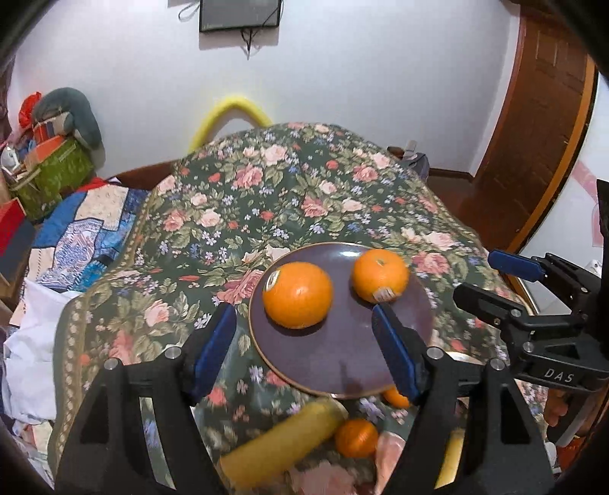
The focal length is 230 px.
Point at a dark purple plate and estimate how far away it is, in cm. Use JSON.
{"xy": [335, 358], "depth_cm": 20.4}
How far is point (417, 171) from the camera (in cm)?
132.8
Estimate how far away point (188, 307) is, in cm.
22.8
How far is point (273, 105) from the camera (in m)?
1.15
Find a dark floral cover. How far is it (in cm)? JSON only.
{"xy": [259, 195], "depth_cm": 42.1}
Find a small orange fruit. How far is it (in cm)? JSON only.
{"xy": [297, 293], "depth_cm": 20.0}
